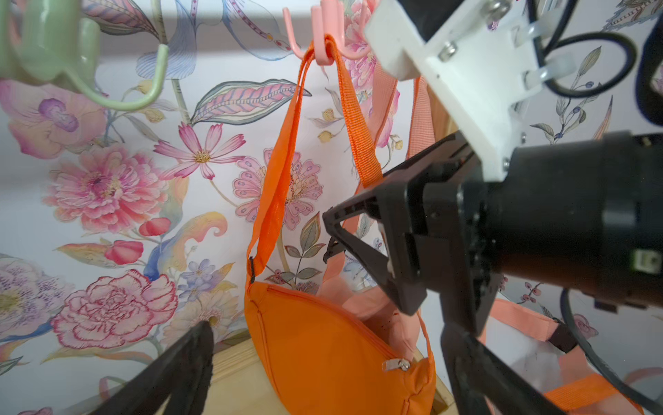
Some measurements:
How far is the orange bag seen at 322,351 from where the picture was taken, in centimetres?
32.5 cm, roughly.
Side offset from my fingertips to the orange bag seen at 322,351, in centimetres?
Estimate: 0.8 cm left.
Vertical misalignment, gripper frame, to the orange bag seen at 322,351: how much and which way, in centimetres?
You need 23.2 cm down.
